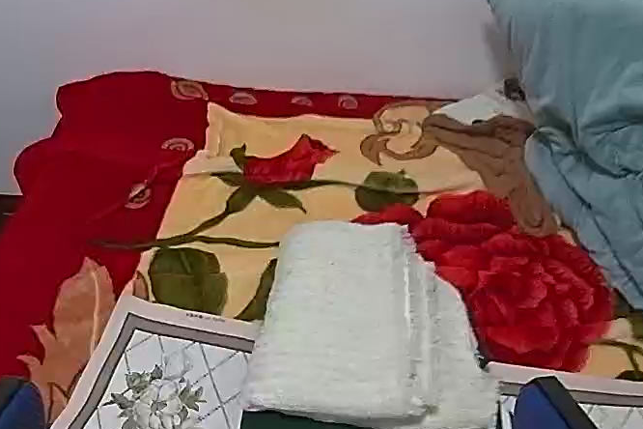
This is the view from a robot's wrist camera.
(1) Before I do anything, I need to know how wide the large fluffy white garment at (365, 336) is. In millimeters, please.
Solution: 252
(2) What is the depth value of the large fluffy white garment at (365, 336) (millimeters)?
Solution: 662
